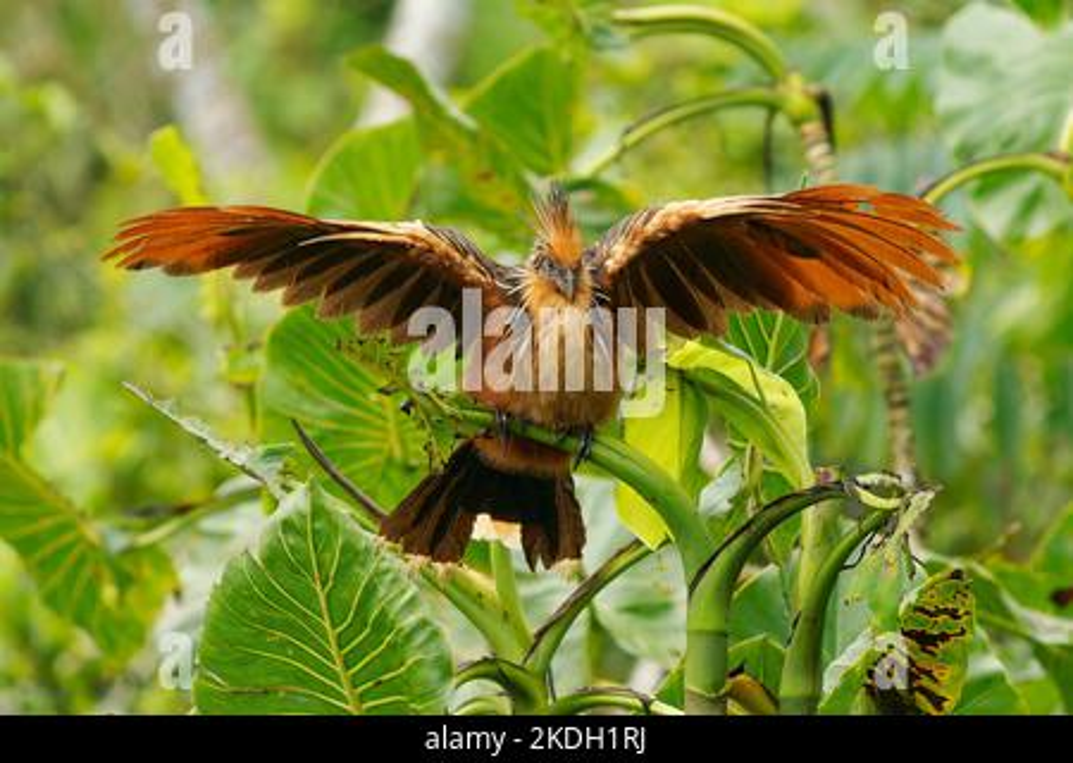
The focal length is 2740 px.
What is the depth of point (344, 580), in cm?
262.3
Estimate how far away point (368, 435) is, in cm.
341.9
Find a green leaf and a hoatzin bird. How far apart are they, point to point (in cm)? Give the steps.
Green leaf: pixel (318, 625), depth ≈ 267.0 cm
Hoatzin bird: pixel (556, 299), depth ≈ 281.2 cm
Offset across the image ≈ 39.8 cm
Depth offset = 281.2 − 267.0 = 14.2 cm
Distance = √(offset across the image² + depth offset²) = √(39.8² + 14.2²) = 42.3 cm
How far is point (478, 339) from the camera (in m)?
2.846
